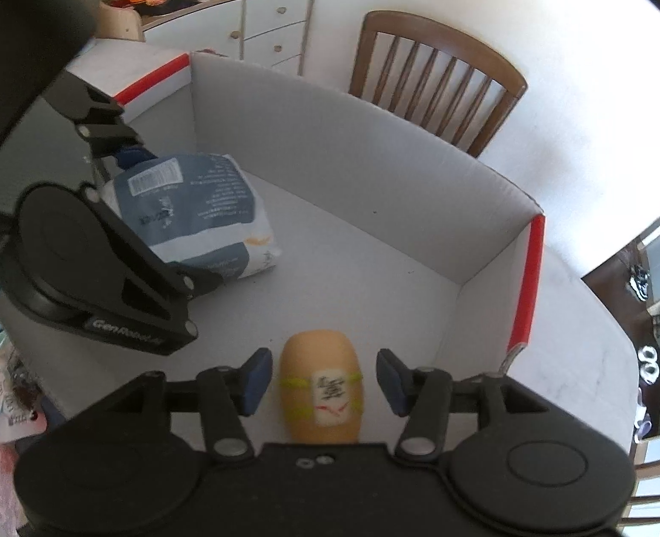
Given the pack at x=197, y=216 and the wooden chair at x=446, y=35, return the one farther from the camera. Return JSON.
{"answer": "wooden chair"}

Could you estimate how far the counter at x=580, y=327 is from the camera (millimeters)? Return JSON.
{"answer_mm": 262}

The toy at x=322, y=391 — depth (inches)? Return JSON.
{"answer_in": 5.9}

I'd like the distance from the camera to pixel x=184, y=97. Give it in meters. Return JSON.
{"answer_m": 0.212}

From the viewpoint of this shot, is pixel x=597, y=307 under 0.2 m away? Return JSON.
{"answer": false}

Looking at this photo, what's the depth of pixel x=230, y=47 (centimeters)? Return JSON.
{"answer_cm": 63.7}

